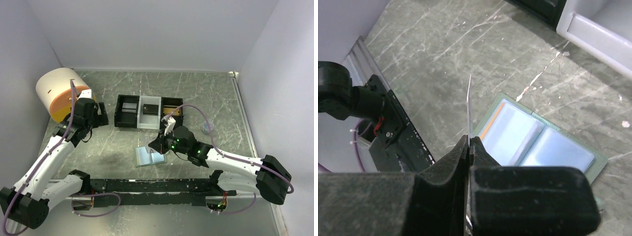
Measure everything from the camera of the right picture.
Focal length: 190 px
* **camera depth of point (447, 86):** 0.35 m
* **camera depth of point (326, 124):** 0.56 m
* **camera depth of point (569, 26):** 0.22 m
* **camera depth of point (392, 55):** 0.47 m
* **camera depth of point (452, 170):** 0.08 m
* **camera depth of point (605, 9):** 0.24 m
